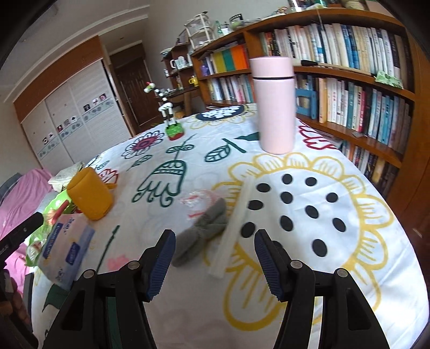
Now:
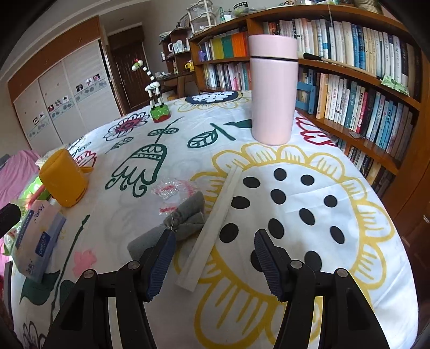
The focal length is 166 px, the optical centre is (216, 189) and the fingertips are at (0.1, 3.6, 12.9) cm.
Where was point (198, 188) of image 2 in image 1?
[219, 195]
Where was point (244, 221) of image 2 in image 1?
[260, 219]
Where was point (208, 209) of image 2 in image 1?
[229, 212]
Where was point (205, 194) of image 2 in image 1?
[226, 200]
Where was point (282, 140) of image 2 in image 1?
[287, 149]
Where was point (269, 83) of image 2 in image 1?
[272, 100]
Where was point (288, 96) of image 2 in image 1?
[289, 109]
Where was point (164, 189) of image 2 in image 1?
[189, 198]
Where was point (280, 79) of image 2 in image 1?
[280, 96]
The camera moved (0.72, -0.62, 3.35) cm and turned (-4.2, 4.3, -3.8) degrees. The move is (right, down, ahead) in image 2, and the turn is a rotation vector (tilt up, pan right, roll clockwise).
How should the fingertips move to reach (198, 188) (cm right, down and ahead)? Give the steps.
In image 1: (219, 195)
Lens distortion: small
Corrected for the turn = (219, 195) rotated by (4.2, -4.3, 3.8) degrees = (207, 183)
Shift in x = 207 - 198 = 9 px, too small to triangulate
Estimated depth ≈ 18.6 cm
Right of the camera = (x - centre x) · depth / focal length = (198 - 216) · 18.6 / 166 = -2.0 cm
Down from the camera = (y - centre y) · depth / focal length = (188 - 189) · 18.6 / 166 = -0.1 cm
From the fingertips = (right, down, depth) - fingertips = (-2.0, -0.1, 18.6) - (0.1, 3.6, 12.9) = (-2.1, -3.7, 5.7) cm
Would the fingertips close on that exact spot? no
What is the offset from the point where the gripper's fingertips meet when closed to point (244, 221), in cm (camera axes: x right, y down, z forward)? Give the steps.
In image 1: (260, 219)
Lens distortion: small
Corrected for the turn = (260, 219) rotated by (4.2, -4.3, 3.8) degrees = (245, 209)
Shift in y = 209 - 221 = -12 px
Pixels from centre = 209 - 189 = 20 px
Depth = (focal length · move down - pixels from centre · move ahead) / shift = (166 · (-0.62) - 20 · 3.35) / (-12) = (-102.92 - 67) / (-12) = -169.92 / (-12) = 14.2 cm
Right of the camera = (x - centre x) · depth / focal length = (244 - 216) · 14.2 / 166 = 2.4 cm
Down from the camera = (y - centre y) · depth / focal length = (221 - 189) · 14.2 / 166 = 2.7 cm
From the fingertips = (right, down, depth) - fingertips = (2.4, 2.7, 14.2) - (0.1, 3.6, 12.9) = (2.3, -0.9, 1.3) cm
Would the fingertips close on that exact spot? maybe
